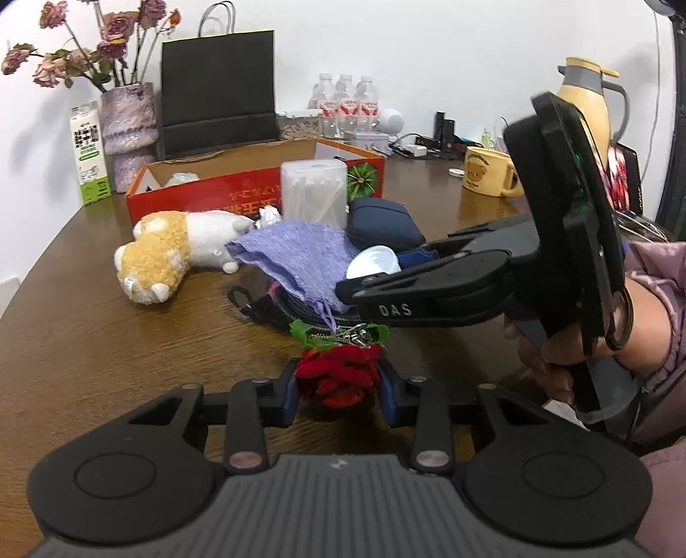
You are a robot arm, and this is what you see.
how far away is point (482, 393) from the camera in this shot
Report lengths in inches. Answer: 3.5 in
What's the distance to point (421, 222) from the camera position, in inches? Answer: 15.6 in
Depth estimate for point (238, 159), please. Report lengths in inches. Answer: 20.5 in
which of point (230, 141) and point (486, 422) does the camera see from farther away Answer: Point (230, 141)
